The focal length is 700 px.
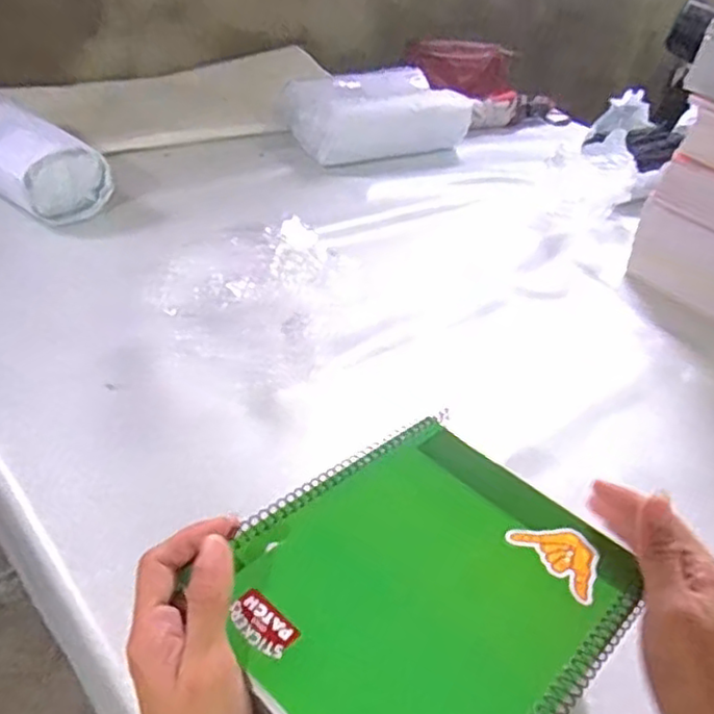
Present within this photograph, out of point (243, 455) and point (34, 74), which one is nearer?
point (243, 455)

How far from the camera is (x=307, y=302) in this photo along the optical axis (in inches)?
22.01

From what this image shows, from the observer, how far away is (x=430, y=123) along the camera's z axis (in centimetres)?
111.4

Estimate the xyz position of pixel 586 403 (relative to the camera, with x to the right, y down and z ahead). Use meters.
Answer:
(0.222, 0.045, 0.674)

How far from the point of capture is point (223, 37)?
134.2 cm

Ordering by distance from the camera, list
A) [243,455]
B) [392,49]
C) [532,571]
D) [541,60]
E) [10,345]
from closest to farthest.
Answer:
[532,571]
[243,455]
[10,345]
[392,49]
[541,60]

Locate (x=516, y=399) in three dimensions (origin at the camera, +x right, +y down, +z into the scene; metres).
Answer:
(0.156, 0.041, 0.680)

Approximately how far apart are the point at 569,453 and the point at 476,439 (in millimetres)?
84

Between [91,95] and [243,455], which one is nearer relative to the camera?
[243,455]

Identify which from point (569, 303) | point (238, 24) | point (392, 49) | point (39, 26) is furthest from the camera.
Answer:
point (392, 49)

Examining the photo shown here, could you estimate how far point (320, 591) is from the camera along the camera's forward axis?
399 mm

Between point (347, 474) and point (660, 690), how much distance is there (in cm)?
19.3

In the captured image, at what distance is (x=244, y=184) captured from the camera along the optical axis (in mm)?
976

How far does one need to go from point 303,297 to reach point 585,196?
0.555m

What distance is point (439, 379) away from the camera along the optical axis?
2.281 ft

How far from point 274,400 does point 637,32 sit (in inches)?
78.41

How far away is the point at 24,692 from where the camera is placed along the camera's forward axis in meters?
1.167

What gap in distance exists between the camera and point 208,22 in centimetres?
130.3

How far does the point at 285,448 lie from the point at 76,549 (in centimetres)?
17.9

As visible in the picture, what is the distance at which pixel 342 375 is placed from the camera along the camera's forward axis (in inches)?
26.51

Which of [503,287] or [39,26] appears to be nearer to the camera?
[503,287]

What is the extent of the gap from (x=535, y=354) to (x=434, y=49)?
2.766ft

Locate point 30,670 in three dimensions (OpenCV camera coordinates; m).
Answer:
(-0.559, 0.538, 1.191)
